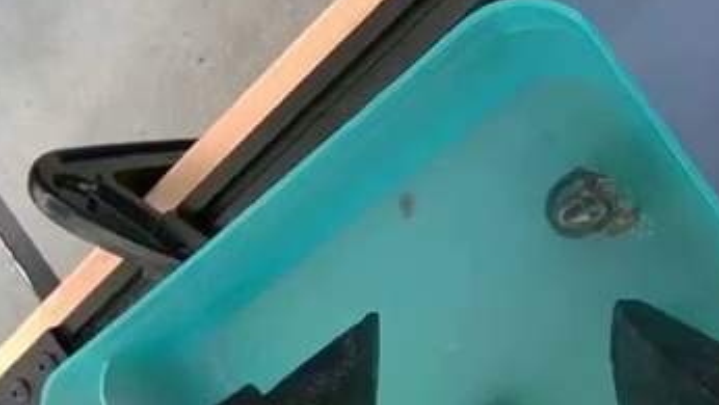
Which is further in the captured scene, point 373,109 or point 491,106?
point 491,106

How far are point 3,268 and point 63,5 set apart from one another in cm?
56.9

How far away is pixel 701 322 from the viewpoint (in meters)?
0.185

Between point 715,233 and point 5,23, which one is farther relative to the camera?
point 5,23

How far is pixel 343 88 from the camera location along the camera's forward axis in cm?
20.4

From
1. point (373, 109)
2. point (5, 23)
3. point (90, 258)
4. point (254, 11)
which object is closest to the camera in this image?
point (373, 109)

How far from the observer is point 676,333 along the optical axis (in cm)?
8.9

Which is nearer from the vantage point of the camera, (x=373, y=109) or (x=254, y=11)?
(x=373, y=109)

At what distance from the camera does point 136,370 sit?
0.749 ft

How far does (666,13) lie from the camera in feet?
0.588

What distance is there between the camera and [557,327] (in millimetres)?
203

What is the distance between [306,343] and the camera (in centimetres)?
23.8

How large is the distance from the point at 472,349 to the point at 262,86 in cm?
10.8

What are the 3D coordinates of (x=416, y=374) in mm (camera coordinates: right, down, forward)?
(20, 58, 224)

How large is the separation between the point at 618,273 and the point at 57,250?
1389mm

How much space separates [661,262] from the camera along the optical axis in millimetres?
188

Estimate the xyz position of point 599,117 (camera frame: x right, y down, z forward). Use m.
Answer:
(0.070, -0.025, 0.190)

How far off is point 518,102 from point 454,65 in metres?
0.049

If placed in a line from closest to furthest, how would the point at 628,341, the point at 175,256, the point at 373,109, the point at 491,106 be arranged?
the point at 628,341, the point at 373,109, the point at 491,106, the point at 175,256

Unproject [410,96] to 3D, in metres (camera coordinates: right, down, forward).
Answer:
(0.012, -0.025, 0.157)

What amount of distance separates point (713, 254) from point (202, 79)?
1.108 metres

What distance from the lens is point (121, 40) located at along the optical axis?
126.6cm

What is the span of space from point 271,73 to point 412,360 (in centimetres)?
10.5
